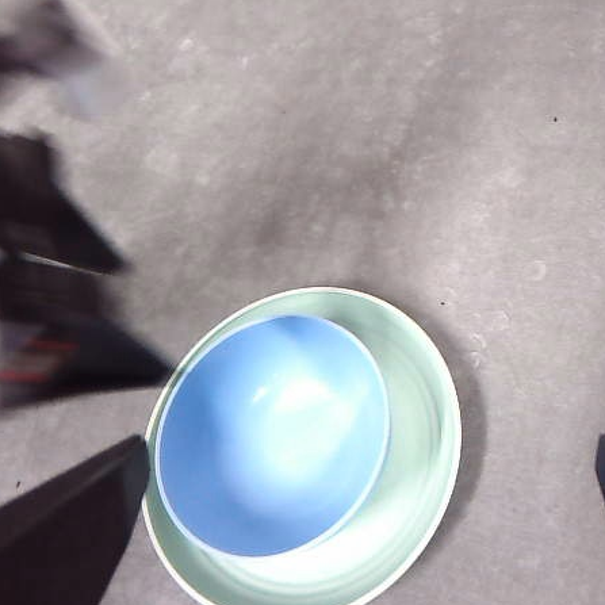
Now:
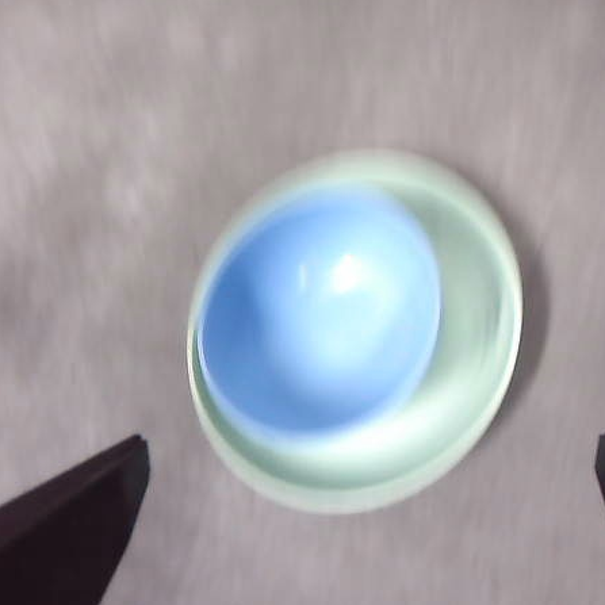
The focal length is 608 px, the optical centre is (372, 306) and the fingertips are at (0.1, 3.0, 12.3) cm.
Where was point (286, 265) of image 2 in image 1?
[242, 384]
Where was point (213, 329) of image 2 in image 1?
[169, 445]
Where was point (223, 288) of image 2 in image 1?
[182, 406]
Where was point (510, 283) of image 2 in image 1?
[451, 402]
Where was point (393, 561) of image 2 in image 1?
out of view
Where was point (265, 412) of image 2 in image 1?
[217, 529]
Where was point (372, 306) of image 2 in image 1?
[325, 423]
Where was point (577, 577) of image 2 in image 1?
out of view
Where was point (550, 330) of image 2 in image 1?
[487, 449]
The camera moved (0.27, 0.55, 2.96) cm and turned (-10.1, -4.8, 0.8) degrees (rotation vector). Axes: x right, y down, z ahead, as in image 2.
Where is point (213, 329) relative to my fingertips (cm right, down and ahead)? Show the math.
Same point in image 1: (169, 445)
Lens distortion: small
Without the rotation = (169, 445) rotated by (10.1, 4.8, -0.8) degrees = (230, 336)
Shift in x = 230 - 213 = 17 px
Pixels from centre = 230 - 372 = -142 px
Depth = (focal length · move right - pixels from centre · move ahead) / shift = (608 · 0.27 - (-142) · 2.96) / 17 = (164.16 - (-420.32)) / 17 = 584.48 / 17 = 34.4 cm
Right of the camera = (x - centre x) · depth / focal length = (213 - 372) · 34.4 / 608 = -9.0 cm
Down from the camera = (y - centre y) · depth / focal length = (329 - 306) · 34.4 / 608 = 1.3 cm
From the fingertips = (right, down, depth) - fingertips = (-9.0, 1.3, 34.4) - (0.1, 3.0, 12.3) = (-9.1, -1.7, 22.1) cm
Between the fingers? no
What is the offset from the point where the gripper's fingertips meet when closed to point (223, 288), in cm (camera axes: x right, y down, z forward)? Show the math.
Same point in image 1: (182, 406)
Lens distortion: small
Without the rotation = (182, 406) rotated by (10.1, 4.8, -0.8) degrees = (239, 299)
Shift in x = 239 - 223 = 16 px
Pixels from centre = 239 - 372 = -133 px
Depth = (focal length · move right - pixels from centre · move ahead) / shift = (608 · 0.27 - (-133) · 2.96) / 16 = (164.16 - (-393.68)) / 16 = 557.84 / 16 = 34.9 cm
Right of the camera = (x - centre x) · depth / focal length = (223 - 372) · 34.9 / 608 = -8.6 cm
Down from the camera = (y - centre y) · depth / focal length = (288 - 306) · 34.9 / 608 = -1.0 cm
From the fingertips = (right, down, depth) - fingertips = (-8.6, -1.0, 34.9) - (0.1, 3.0, 12.3) = (-8.7, -4.0, 22.6) cm
Between the fingers? no
